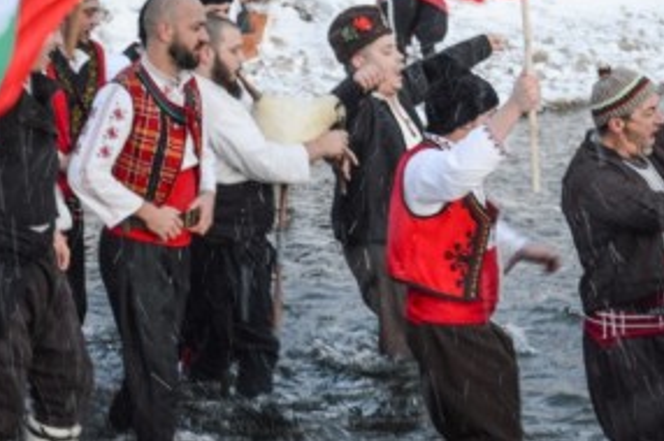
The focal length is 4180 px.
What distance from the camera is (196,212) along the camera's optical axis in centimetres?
1711

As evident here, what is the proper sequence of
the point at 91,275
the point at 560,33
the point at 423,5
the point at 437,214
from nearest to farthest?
the point at 437,214
the point at 91,275
the point at 423,5
the point at 560,33

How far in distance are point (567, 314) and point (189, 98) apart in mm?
5994

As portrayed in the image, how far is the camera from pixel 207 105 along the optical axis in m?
17.6

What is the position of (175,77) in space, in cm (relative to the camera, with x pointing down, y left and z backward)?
(-57, 63, -1672)

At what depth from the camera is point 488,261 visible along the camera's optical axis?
54.6 ft

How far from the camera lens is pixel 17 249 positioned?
15387 millimetres

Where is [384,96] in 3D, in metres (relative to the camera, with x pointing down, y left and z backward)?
(-0.58, -0.24, -19.40)

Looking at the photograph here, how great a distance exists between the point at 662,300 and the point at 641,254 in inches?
11.8

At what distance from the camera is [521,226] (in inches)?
1027

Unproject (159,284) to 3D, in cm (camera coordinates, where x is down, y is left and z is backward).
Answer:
(26, 70, -1704)

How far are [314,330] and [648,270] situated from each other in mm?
5564

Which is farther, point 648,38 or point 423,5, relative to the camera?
point 648,38

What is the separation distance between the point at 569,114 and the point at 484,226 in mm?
17689

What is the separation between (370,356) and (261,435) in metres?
2.54

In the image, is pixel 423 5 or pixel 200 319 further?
pixel 423 5

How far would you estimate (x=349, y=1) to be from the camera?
36913mm

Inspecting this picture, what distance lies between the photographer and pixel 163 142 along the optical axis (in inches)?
656

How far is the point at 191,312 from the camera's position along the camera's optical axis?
1952 centimetres

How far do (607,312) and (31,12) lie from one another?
3331 mm

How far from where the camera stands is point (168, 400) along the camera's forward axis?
56.3 feet

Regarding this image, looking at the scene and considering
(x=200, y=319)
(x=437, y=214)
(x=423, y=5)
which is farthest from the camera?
(x=423, y=5)

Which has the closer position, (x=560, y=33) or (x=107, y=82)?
(x=107, y=82)
